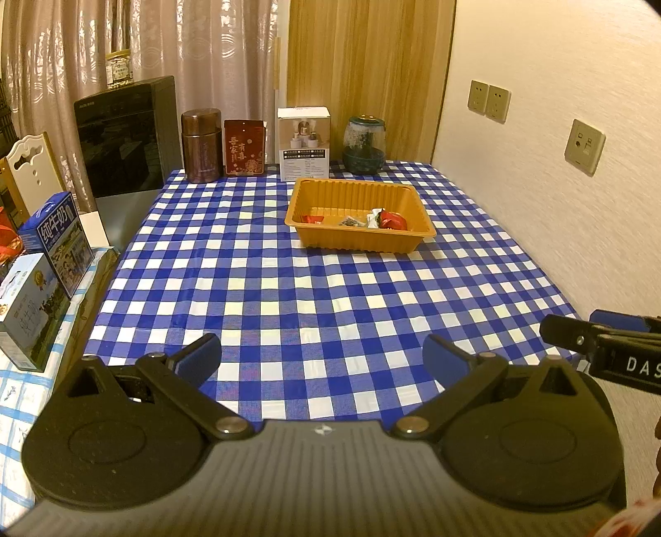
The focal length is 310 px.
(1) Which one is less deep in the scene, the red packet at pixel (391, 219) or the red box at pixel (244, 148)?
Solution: The red packet.
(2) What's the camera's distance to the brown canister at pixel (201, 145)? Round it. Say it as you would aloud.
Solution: Seventy-one centimetres.
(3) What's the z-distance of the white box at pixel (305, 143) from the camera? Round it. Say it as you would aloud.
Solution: Seventy-five centimetres.
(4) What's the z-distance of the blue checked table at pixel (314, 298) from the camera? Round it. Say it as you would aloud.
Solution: Forty-eight centimetres.
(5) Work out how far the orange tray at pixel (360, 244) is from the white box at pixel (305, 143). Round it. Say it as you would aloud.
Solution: Thirty-five centimetres.
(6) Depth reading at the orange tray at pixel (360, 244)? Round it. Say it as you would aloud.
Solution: Fifty-six centimetres.
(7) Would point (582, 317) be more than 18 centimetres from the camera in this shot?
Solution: Yes.
